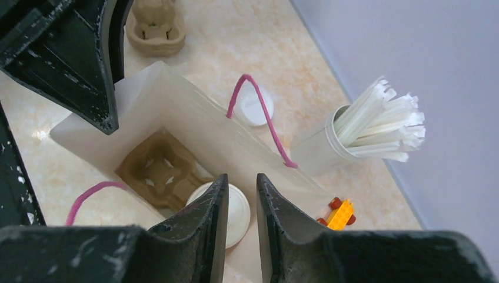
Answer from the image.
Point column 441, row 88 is nineteen centimetres above the work surface.
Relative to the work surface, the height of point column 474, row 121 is twenty-one centimetres.
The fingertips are thirty-four centimetres off the work surface.
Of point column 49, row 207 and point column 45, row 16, point column 49, row 207 is lower.
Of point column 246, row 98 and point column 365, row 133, point column 246, row 98 is lower.
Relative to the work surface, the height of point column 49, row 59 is thirty centimetres.
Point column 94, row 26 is thirty-three centimetres above the work surface.
